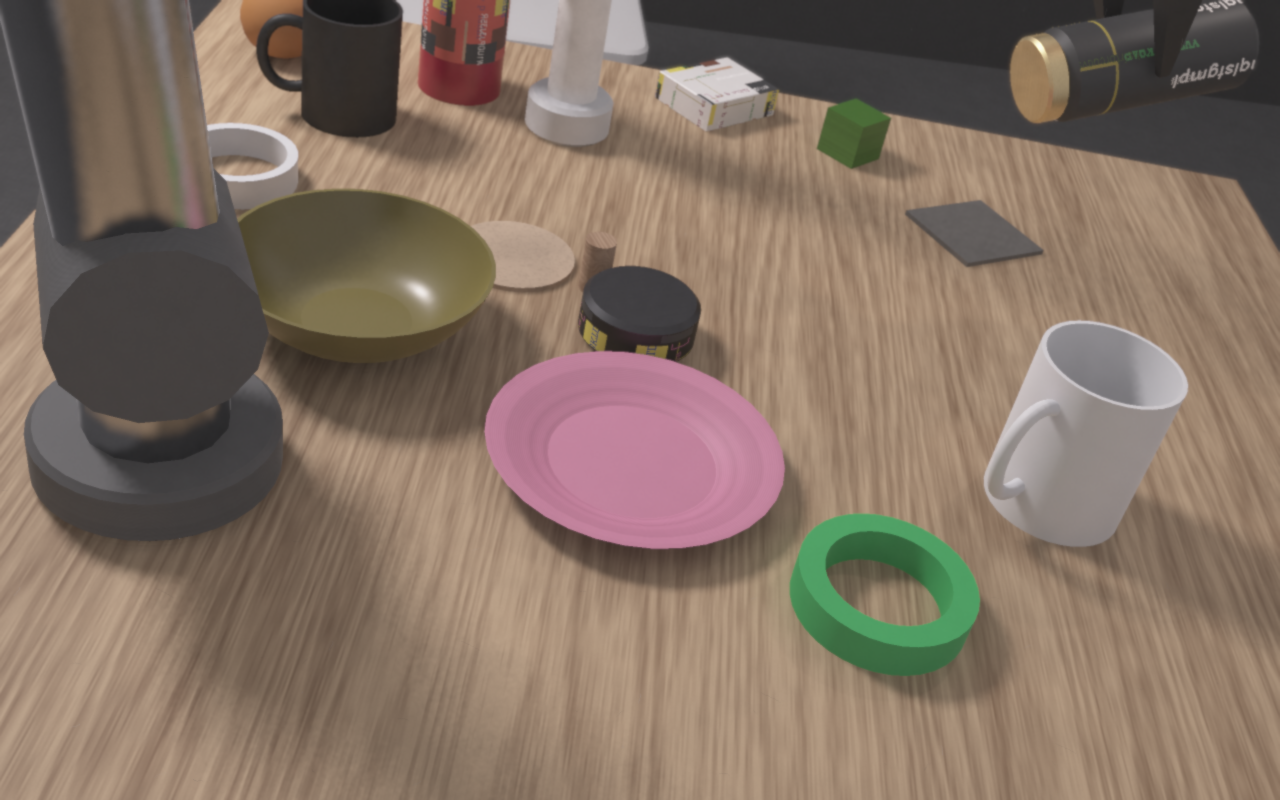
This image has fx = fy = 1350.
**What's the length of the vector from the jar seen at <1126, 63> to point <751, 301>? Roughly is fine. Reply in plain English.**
As the crow flies, the jar seen at <1126, 63> to point <751, 301> is 318 millimetres.

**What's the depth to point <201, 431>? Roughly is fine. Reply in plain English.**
The camera's distance to point <201, 431> comes out to 745 millimetres.

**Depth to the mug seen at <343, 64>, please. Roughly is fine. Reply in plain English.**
The mug seen at <343, 64> has a depth from the camera of 1096 millimetres.

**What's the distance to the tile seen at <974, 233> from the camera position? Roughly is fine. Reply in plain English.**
The tile seen at <974, 233> sits 1178 millimetres from the camera.

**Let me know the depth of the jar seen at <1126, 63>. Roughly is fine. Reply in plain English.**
In camera coordinates, the jar seen at <1126, 63> has a depth of 860 millimetres.

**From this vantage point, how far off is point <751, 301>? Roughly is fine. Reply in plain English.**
The camera depth at point <751, 301> is 1039 millimetres.

